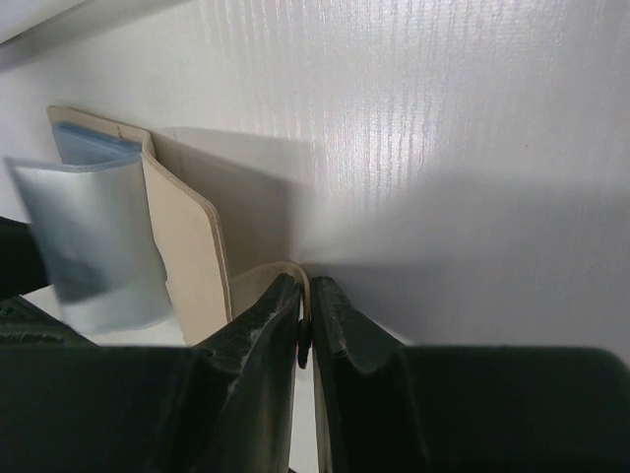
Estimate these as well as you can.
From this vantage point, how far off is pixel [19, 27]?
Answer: 14.2 centimetres
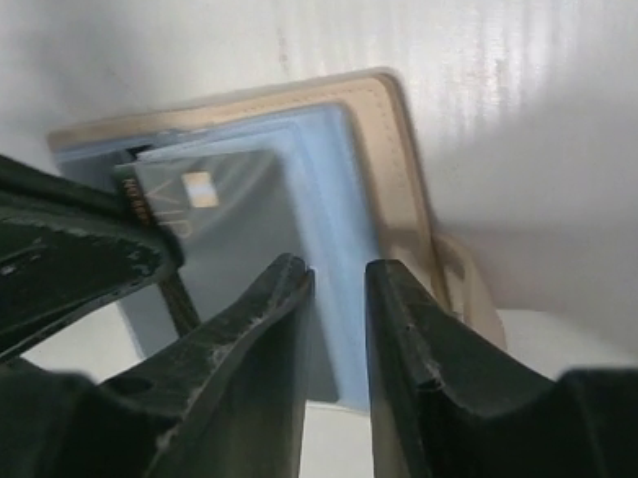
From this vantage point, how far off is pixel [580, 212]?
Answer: 12.9 centimetres
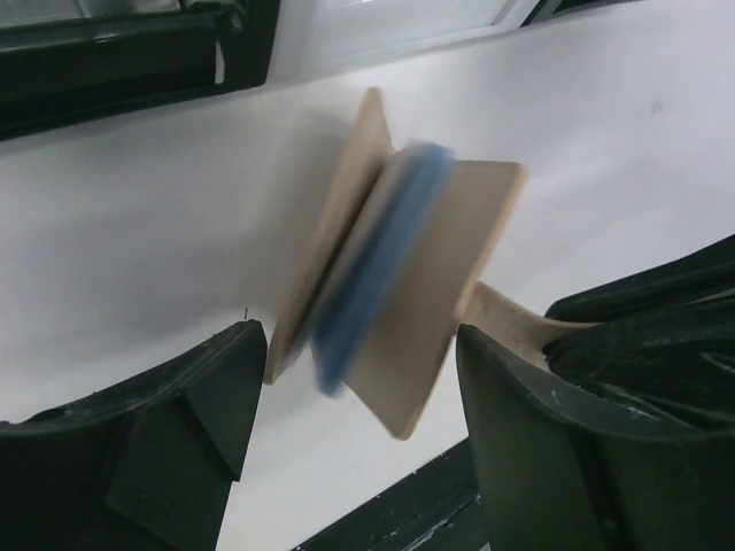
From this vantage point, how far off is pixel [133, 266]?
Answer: 16.4 centimetres
